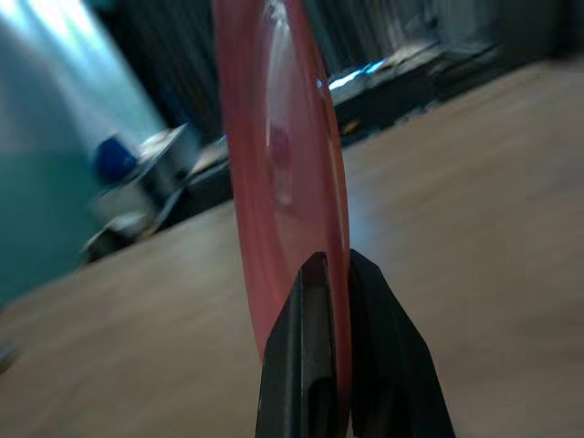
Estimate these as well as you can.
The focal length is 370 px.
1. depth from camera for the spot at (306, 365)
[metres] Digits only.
0.065
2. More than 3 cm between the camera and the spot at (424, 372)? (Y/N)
Y
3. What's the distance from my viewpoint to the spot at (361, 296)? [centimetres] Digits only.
7.9
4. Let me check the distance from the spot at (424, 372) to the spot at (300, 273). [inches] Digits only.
1.3
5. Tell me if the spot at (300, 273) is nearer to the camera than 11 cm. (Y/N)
Y
